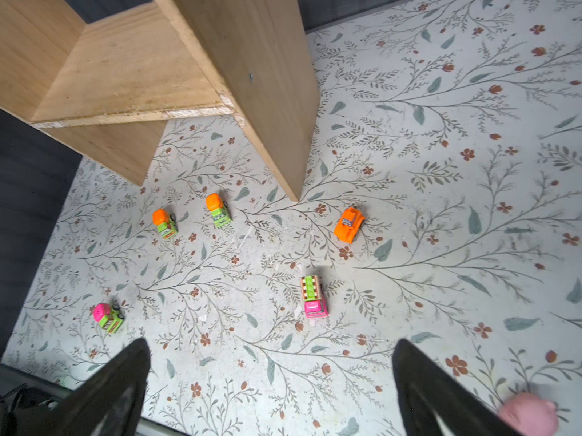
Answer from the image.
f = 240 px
<question>Say which is nearer to the lens: the spot at (x=544, y=294) or the spot at (x=111, y=45).
a: the spot at (x=111, y=45)
b: the spot at (x=544, y=294)</question>
<answer>b</answer>
<question>What's the straight distance from the spot at (x=111, y=45) over to the spot at (x=160, y=201)?
a: 0.14 metres
b: 0.27 metres</question>
<answer>b</answer>
<question>How far is the spot at (x=466, y=384) from me, looking through this camera?
a: 0.19 metres
b: 0.28 metres</question>
<answer>b</answer>
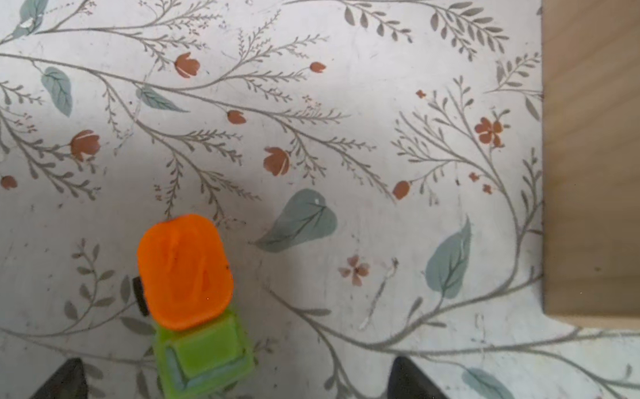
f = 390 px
<question>Say which is nearer to the lens: the spot at (x=610, y=88) or the spot at (x=10, y=154).
a: the spot at (x=10, y=154)
b: the spot at (x=610, y=88)</question>
<answer>a</answer>
<question>What's the straight distance from the spot at (x=10, y=154) over to the spot at (x=593, y=121)?
a: 0.23 metres
b: 0.11 metres</question>
<answer>a</answer>
<question>How far is the spot at (x=349, y=4) from me, looking through this camera?
a: 0.29 metres
b: 0.46 metres
c: 0.19 metres</question>
<answer>c</answer>
